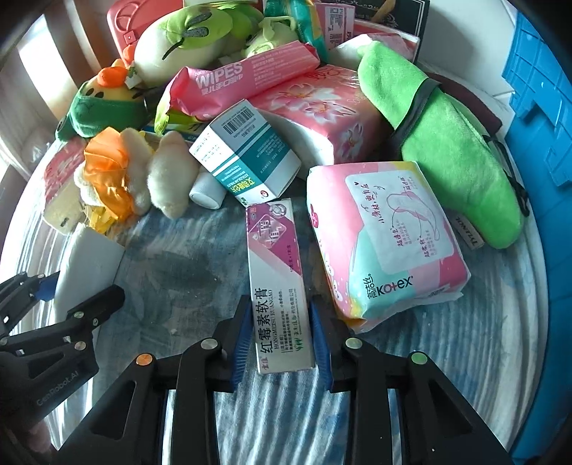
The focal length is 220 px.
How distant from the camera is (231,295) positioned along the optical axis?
0.425 ft

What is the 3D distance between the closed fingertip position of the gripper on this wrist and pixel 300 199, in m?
0.072

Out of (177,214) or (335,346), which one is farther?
(177,214)

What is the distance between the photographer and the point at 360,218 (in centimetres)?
9.5

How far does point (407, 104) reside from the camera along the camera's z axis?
10.3 cm

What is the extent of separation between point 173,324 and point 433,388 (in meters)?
0.143

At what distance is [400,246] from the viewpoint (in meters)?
0.088

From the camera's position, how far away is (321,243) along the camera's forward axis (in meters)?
0.110

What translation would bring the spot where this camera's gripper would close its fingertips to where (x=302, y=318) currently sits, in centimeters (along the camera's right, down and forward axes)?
(1.0, 0.1, -2.3)

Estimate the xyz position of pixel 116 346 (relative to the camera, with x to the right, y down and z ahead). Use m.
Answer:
(-0.124, 0.077, 0.116)

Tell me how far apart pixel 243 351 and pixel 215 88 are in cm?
14.9

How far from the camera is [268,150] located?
0.392 ft

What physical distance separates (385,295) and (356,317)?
0.050 ft

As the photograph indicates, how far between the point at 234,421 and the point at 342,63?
0.319m

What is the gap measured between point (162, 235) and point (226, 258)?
0.190ft

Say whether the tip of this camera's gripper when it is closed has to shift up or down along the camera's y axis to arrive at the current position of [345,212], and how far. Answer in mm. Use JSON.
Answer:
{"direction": "up", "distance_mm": 51}

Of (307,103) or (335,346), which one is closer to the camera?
(335,346)

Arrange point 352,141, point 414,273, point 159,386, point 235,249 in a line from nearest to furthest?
point 159,386, point 414,273, point 352,141, point 235,249

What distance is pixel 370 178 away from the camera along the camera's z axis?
0.105 m

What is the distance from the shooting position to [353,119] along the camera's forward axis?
0.113m

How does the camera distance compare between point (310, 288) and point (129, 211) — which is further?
point (129, 211)

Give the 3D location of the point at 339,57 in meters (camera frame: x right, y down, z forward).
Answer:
(0.061, -0.198, 0.166)

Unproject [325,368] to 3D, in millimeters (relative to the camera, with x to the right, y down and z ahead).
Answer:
(17, 47, 73)

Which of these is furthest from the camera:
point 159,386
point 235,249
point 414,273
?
point 235,249

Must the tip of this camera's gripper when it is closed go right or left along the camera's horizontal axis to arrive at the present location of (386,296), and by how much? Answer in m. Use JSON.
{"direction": "right", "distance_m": 0.042}

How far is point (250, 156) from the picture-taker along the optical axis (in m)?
0.114

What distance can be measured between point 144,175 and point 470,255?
0.255 meters
